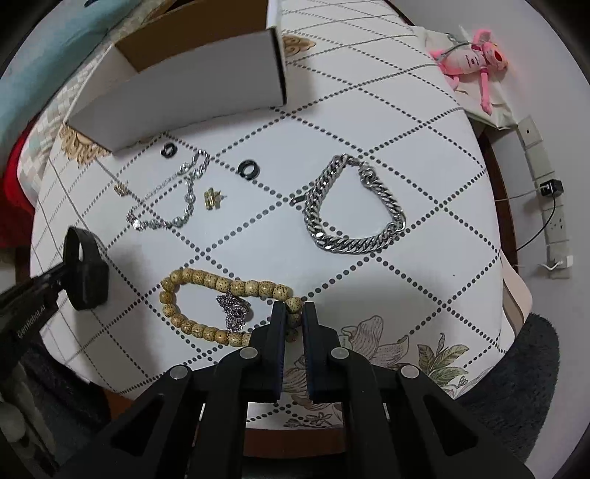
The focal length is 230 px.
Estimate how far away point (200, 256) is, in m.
0.14
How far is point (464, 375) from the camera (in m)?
0.12
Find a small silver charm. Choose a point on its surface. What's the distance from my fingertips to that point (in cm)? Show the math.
Where the fingertips would meet: at (295, 312), depth ≈ 12.9 cm
Small silver charm: at (236, 313), depth ≈ 13.1 cm
Ahead = object depth − fingertip depth = 13.1 − 12.9 = 0.2 cm
Right of the fingertips ≈ -3.6 cm
Down from the fingertips ≈ 0.2 cm
Straight-line distance = √(ahead² + right² + down²) = √(0.2² + (-3.6)² + 0.2²) = 3.6 cm
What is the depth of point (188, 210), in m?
0.14
